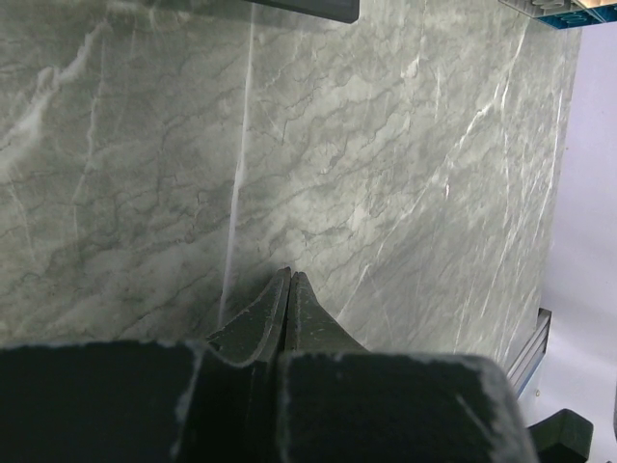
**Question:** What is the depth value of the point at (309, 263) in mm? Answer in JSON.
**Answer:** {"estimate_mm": 163}

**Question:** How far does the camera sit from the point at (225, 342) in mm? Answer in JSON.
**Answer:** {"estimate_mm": 78}

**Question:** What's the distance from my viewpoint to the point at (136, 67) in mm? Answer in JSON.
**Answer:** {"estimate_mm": 99}

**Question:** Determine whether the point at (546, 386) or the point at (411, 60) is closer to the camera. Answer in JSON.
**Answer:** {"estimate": "point at (411, 60)"}

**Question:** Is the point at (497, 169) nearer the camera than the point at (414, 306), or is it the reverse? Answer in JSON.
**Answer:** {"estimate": "point at (414, 306)"}

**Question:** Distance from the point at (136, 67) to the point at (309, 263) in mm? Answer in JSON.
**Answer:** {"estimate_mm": 98}

